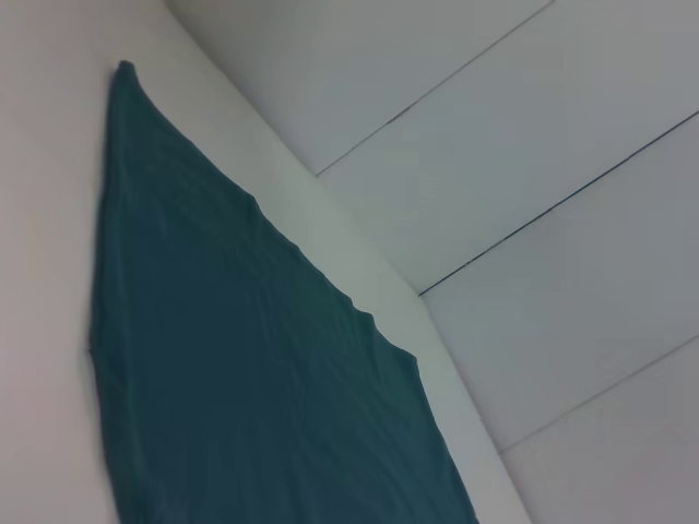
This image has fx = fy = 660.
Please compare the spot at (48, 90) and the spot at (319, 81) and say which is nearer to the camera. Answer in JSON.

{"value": "spot at (48, 90)"}

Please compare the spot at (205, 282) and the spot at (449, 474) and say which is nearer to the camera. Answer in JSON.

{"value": "spot at (205, 282)"}

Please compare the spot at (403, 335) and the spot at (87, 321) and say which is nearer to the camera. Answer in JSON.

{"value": "spot at (87, 321)"}

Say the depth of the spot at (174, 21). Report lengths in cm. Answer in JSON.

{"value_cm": 91.3}

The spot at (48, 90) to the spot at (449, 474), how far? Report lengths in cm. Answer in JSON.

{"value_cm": 54.9}

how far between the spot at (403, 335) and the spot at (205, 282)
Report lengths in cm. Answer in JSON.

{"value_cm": 56.3}

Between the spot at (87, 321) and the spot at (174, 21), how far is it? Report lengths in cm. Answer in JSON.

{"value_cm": 69.2}

